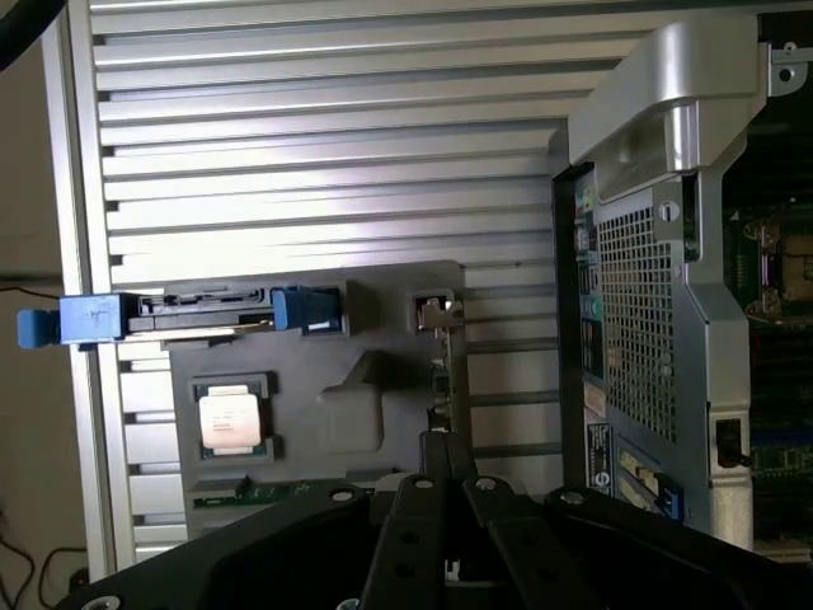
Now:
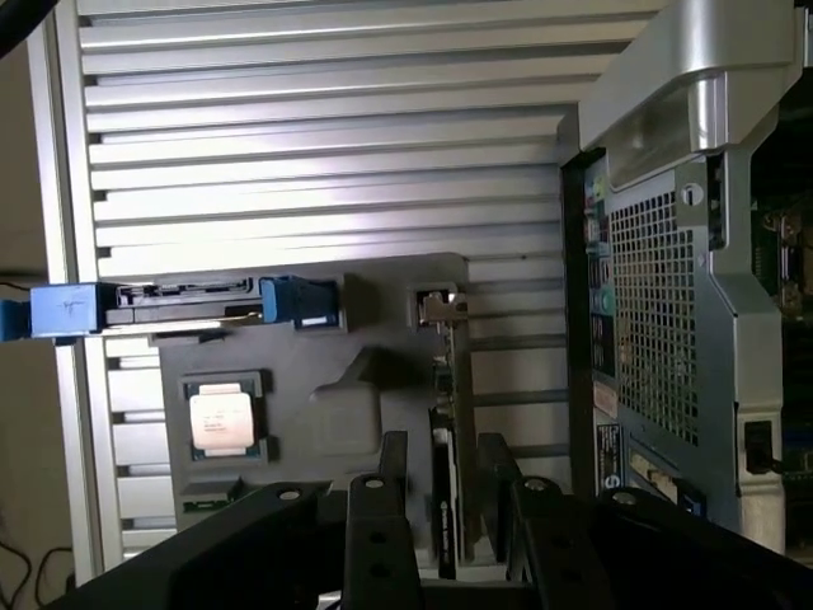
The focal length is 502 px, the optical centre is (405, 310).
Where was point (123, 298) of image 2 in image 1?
[145, 307]
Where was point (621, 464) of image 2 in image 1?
[611, 462]
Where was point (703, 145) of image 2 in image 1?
[678, 166]
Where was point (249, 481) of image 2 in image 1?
[256, 478]
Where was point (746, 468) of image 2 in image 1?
[717, 462]
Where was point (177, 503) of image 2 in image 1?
[186, 500]
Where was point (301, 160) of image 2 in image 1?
[305, 172]
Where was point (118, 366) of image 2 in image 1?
[130, 369]
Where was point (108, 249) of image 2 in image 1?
[120, 257]
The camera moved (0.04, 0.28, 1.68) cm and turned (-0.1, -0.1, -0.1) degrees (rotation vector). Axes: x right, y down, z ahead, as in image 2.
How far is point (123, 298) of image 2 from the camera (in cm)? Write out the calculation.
Match in image 1: (145, 307)
Lens distortion: small
Corrected for the turn = (145, 307) rotated by (0.1, 0.1, 0.1) degrees = (146, 306)
Parallax in x = 146 - 123 = 23 px
Pixels from centre = 146 - 405 = -259 px
Depth = (focal length * move right - pixels from centre * move ahead) / parallax = (502 * 0.04 - (-259) * 1.68) / 23 = (20.08 - (-435.12)) / 23 = 455.2 / 23 = 19.8 cm
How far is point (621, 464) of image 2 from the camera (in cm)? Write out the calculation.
Match in image 1: (611, 462)
Lens distortion: small
Corrected for the turn = (611, 462) rotated by (0.1, 0.1, 0.1) degrees = (612, 462)
Parallax in x = 612 - 621 = -9 px, too small to triangulate
Depth by eye: about 33.6 cm
